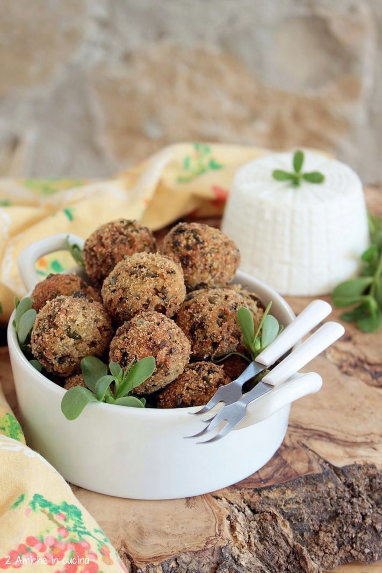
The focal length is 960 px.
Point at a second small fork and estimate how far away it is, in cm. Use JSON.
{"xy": [271, 353], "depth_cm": 51.3}
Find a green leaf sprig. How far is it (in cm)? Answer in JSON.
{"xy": [105, 383], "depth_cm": 48.2}
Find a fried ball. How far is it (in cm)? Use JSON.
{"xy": [152, 344], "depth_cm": 49.7}
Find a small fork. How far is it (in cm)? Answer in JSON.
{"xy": [274, 379], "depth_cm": 50.1}
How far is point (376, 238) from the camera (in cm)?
76.3
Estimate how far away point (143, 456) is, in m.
0.503
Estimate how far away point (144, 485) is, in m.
0.519
